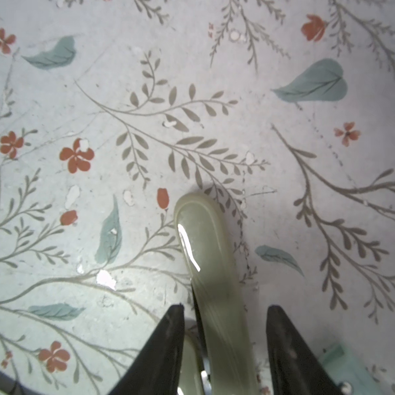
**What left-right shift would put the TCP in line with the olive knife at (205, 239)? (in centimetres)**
left 0.9 cm

